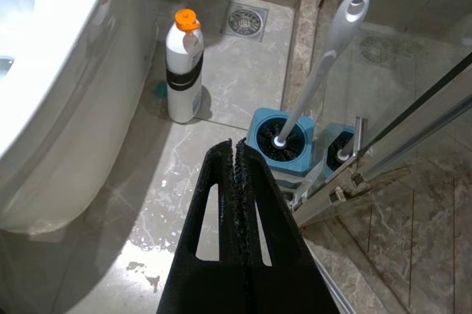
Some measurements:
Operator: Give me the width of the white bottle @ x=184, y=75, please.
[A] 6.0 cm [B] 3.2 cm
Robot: A
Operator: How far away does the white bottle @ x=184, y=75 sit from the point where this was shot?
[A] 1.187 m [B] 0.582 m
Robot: B
